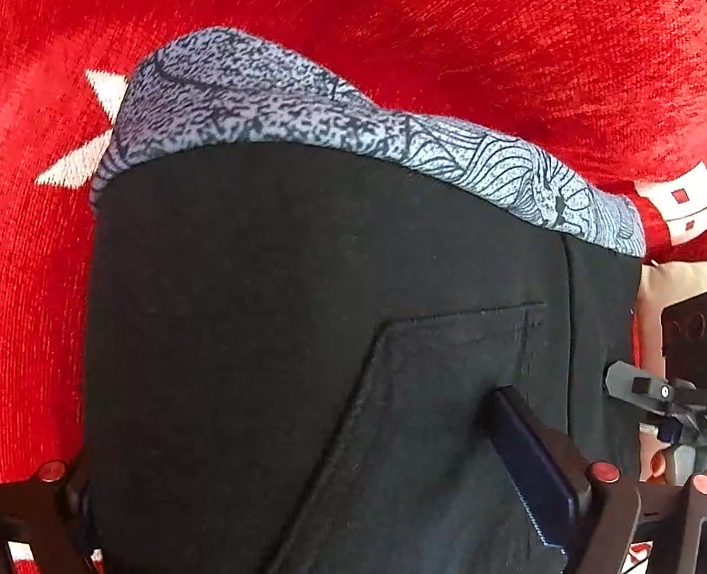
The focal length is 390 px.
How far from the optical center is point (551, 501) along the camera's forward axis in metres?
0.078

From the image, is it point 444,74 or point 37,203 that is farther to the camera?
point 444,74

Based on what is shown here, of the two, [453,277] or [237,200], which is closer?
[237,200]

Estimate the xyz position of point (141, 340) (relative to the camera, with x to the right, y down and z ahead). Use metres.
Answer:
(-0.045, 0.012, 0.075)

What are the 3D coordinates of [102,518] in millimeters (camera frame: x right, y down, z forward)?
(-57, 55, 66)

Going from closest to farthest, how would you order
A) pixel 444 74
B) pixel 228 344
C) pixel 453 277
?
pixel 228 344 < pixel 453 277 < pixel 444 74

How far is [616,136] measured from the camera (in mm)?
211

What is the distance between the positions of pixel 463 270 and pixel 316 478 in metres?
0.075

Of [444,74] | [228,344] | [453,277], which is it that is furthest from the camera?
[444,74]

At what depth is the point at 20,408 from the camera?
0.114 meters

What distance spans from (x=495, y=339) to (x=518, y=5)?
0.138 meters

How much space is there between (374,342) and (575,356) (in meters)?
0.125

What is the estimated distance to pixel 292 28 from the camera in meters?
0.151

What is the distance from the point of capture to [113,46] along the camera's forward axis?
0.126 meters

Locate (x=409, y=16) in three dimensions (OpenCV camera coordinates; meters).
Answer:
(0.026, -0.118, 0.143)

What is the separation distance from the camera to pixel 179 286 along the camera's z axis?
7.9cm

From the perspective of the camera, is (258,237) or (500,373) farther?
(500,373)

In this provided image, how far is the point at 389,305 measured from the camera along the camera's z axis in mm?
102

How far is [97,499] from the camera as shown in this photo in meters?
0.068

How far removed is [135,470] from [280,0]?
0.173m

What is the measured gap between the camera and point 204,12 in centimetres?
13.3

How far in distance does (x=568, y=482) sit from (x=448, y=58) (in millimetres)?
186
